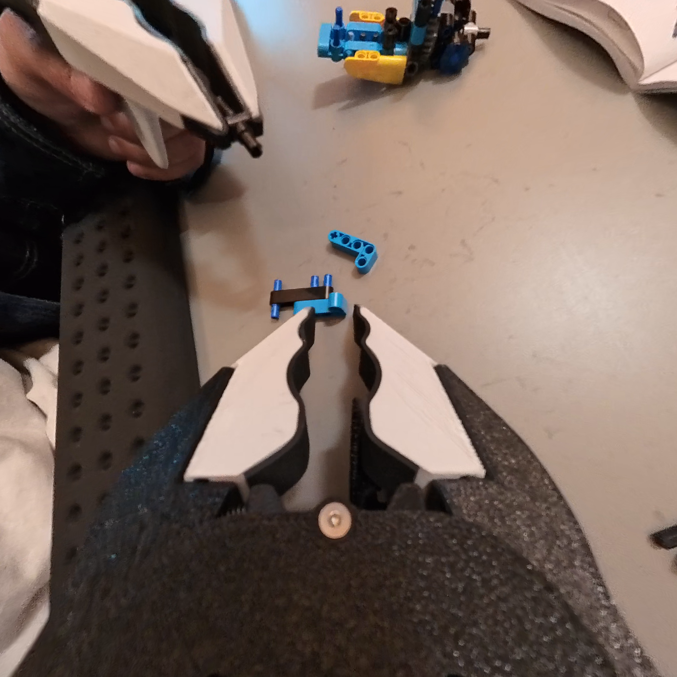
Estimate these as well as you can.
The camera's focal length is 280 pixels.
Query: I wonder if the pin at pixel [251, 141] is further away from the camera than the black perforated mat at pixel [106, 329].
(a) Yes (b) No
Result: (b) No
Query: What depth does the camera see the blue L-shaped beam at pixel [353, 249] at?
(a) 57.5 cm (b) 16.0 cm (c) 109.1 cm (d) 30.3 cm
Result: (b) 16.0 cm
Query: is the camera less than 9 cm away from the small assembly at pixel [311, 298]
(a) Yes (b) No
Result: (b) No
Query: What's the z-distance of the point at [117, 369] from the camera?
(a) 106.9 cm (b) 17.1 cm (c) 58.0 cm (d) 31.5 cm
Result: (b) 17.1 cm
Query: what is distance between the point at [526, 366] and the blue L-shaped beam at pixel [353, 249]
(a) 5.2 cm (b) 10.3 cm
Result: (b) 10.3 cm
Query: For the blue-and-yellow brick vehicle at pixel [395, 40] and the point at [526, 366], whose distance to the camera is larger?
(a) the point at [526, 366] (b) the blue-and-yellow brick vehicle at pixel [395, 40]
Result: (b) the blue-and-yellow brick vehicle at pixel [395, 40]
